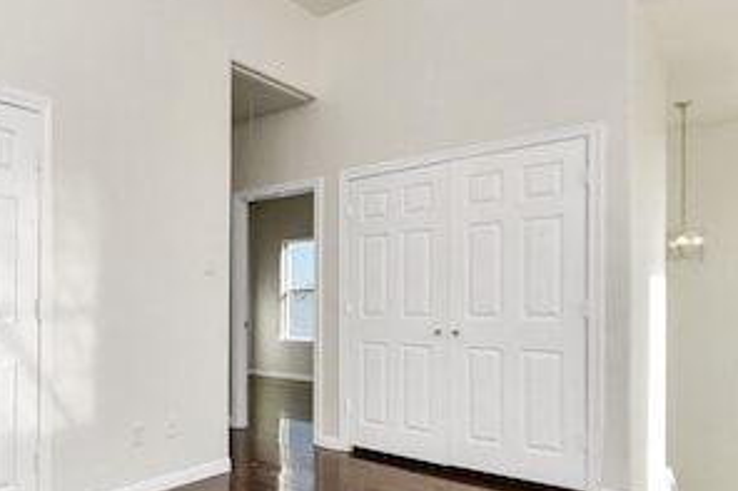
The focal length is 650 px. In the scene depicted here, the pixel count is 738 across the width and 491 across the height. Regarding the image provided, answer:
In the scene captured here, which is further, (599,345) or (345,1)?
(345,1)

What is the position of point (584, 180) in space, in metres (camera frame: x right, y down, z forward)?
(1.19, -0.35, 4.23)

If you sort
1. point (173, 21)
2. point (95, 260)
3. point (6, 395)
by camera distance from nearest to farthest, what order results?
point (6, 395) < point (95, 260) < point (173, 21)

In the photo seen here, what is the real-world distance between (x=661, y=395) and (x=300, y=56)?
354cm

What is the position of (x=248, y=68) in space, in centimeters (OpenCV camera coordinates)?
(-89, -124, 466)

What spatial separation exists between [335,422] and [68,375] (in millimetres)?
2411

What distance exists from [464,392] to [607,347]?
907 millimetres

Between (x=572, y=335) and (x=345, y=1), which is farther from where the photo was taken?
(x=345, y=1)

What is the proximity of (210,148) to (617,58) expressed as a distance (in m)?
2.41

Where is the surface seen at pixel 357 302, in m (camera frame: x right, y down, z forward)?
(-0.13, 0.45, 5.02)

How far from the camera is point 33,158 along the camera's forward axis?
305 cm

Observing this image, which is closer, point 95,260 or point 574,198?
point 95,260

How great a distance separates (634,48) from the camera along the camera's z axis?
4.22 m

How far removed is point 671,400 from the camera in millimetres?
7047

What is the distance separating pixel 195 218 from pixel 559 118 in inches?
89.7

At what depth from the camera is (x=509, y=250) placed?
14.5 ft

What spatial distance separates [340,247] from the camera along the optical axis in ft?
16.8

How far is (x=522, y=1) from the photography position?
4533 mm

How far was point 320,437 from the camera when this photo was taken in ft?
16.6

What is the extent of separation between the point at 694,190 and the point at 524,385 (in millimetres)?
3831

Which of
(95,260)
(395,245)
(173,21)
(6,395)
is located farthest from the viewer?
(395,245)

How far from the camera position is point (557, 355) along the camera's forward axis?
4.21 m

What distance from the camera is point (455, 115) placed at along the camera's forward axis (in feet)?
15.5
